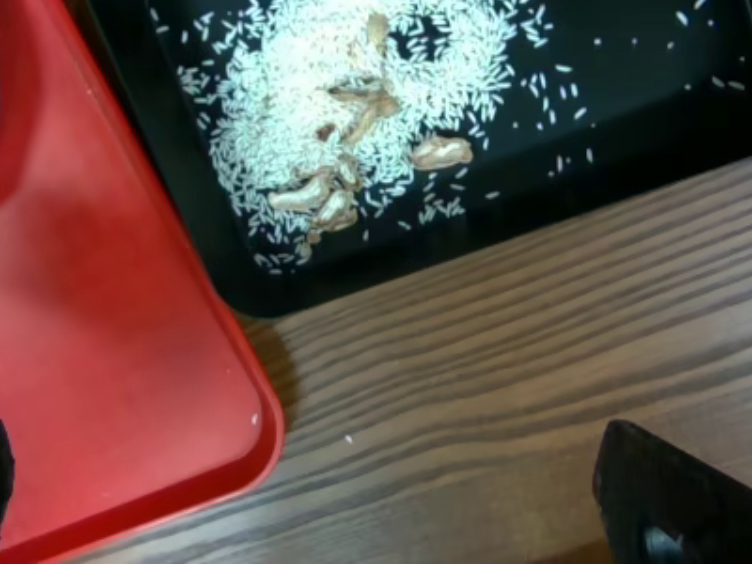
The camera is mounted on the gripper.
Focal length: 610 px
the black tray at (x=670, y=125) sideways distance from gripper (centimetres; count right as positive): 16.3
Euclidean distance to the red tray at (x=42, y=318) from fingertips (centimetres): 29.7
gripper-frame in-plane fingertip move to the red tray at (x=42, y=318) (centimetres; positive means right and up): [-15.1, -12.4]
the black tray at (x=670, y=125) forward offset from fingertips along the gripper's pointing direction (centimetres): 19.5
